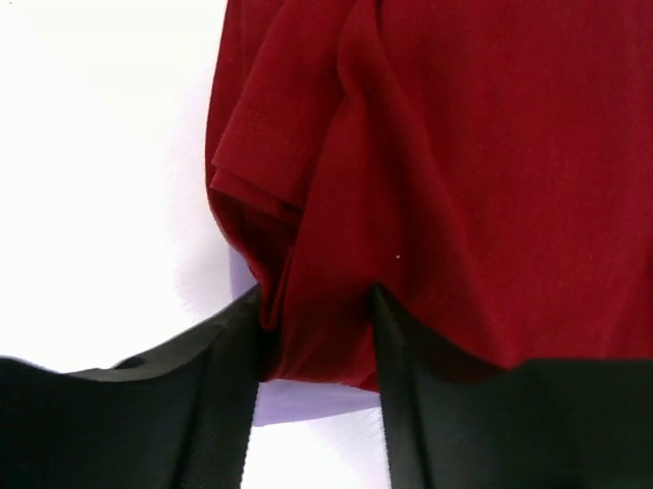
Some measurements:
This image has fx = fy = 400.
If we only count the gripper's forward direction, how far is the dark red t-shirt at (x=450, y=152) from the fingertips, in millimetres? No need to be exact.

37 mm.

Measure the sideways offset of the dark red t-shirt from the jaws. Use millimetres. No need to be exact.

47 mm right.

